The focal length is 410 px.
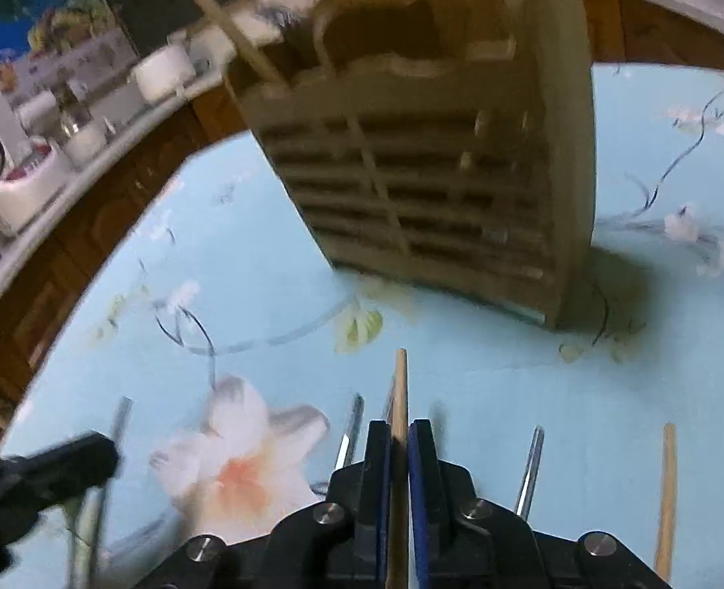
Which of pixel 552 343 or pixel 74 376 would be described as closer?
pixel 552 343

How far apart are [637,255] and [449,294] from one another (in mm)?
99

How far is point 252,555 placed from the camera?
6.8 centimetres

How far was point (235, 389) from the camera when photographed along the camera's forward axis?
8.05 inches

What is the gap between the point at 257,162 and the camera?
0.43 m

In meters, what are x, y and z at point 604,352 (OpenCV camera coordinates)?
(0.098, 0.022, 0.142)

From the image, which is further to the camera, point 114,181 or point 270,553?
point 114,181

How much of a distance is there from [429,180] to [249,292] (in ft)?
0.51

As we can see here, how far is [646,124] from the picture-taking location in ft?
0.78

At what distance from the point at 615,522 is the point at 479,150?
13.1 cm

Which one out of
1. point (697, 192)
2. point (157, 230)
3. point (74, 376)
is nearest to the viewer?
point (697, 192)

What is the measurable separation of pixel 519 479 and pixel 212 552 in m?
0.10

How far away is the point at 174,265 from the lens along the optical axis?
0.34m

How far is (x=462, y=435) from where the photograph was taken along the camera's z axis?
0.14 meters

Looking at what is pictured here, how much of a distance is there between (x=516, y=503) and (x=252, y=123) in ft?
0.65

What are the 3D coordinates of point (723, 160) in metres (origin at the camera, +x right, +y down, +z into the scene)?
(0.246, -0.101, 0.186)

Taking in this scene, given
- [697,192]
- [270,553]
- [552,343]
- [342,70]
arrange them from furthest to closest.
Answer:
[697,192], [552,343], [342,70], [270,553]

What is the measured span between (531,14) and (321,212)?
0.15 metres

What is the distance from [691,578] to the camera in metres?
0.07

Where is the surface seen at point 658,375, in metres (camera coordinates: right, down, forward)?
(0.115, 0.029, 0.125)

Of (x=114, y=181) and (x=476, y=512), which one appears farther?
(x=114, y=181)

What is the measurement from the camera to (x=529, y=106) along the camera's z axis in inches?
3.87

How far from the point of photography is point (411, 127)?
13.2 cm
